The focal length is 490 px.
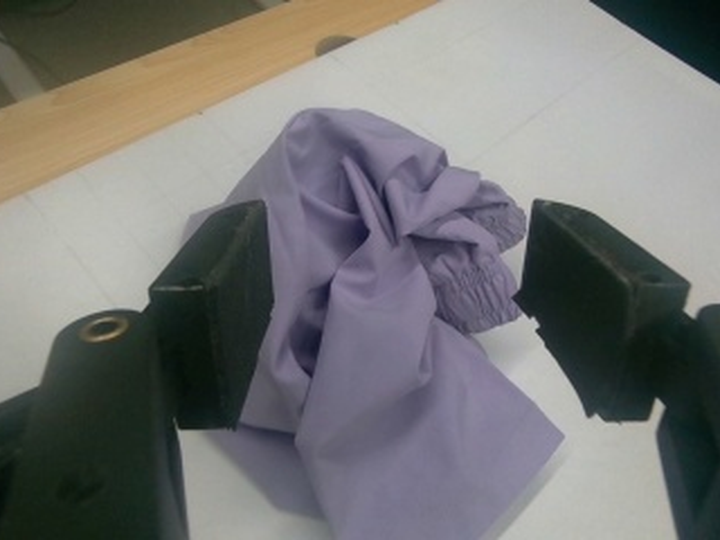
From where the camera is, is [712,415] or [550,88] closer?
[712,415]

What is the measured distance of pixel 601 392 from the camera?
0.082 metres

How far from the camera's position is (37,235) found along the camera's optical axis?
276 millimetres

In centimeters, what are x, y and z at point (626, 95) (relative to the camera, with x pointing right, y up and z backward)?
(23.3, 15.3, -41.8)

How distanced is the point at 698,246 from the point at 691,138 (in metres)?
0.116

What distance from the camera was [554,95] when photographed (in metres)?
0.406

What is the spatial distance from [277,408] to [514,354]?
0.461 ft

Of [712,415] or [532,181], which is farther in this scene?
[532,181]

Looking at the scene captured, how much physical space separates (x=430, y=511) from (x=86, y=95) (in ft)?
1.187

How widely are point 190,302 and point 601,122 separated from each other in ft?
1.350

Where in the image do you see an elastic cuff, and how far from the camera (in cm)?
[475,275], 23.0 cm

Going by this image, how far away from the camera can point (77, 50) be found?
130.8cm

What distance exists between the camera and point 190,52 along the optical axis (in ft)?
1.312

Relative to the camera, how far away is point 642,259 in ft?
0.268

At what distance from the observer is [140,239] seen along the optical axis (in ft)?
0.928

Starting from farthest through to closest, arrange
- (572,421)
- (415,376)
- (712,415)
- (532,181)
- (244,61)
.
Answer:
1. (244,61)
2. (532,181)
3. (572,421)
4. (415,376)
5. (712,415)

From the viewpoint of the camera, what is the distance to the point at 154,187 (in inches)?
11.93

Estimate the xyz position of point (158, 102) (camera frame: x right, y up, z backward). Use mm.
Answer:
(-150, 125, -365)
